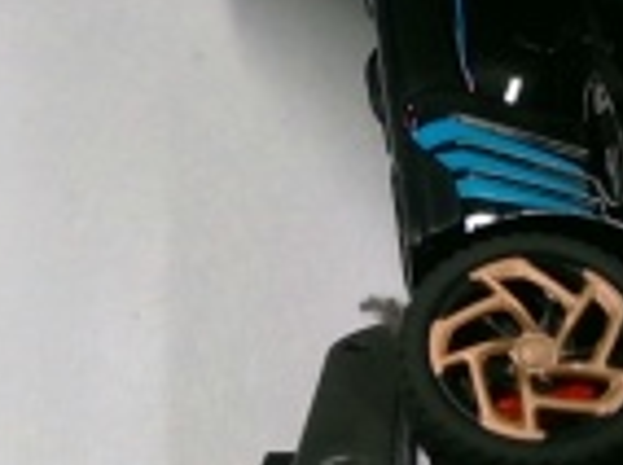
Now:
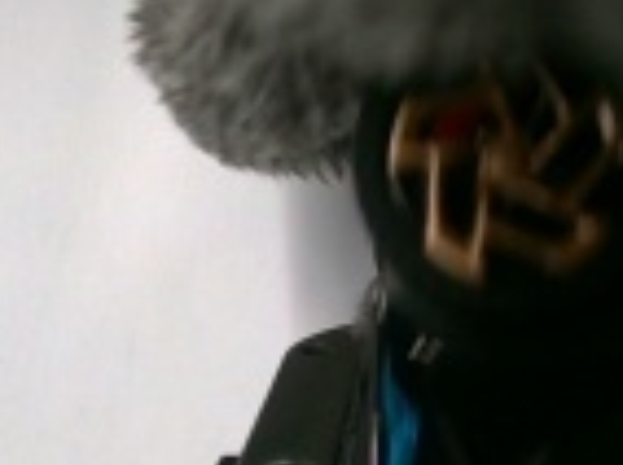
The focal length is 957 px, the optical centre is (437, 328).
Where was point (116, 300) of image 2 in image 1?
[179, 28]
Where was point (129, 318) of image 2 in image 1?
[192, 41]
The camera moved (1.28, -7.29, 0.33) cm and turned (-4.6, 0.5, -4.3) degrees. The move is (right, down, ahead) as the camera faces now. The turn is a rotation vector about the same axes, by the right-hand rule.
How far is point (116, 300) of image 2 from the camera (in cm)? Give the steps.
In image 1: (179, 28)
Lens distortion: small
With the camera's turn undone = (179, 28) rotated by (4.6, -0.5, 4.3) degrees = (189, -79)
Disparity in y = -79 - 300 = -379 px
Pixels from centre = -79 - 328 = -407 px
Depth = (focal length · move down - pixels from centre · move ahead) / disparity = (957 · (-7.29) - (-407) · 0.33) / (-379) = (-6976.53 - (-134.31)) / (-379) = -6842.22 / (-379) = 18.1 cm
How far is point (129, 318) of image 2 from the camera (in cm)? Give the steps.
In image 1: (192, 41)
Lens distortion: small
With the camera's turn undone = (192, 41) rotated by (4.6, -0.5, 4.3) degrees = (202, -64)
Disparity in y = -64 - 318 = -382 px
Pixels from centre = -64 - 328 = -392 px
Depth = (focal length · move down - pixels from centre · move ahead) / disparity = (957 · (-7.29) - (-392) · 0.33) / (-382) = (-6976.53 - (-129.36)) / (-382) = -6847.17 / (-382) = 17.9 cm
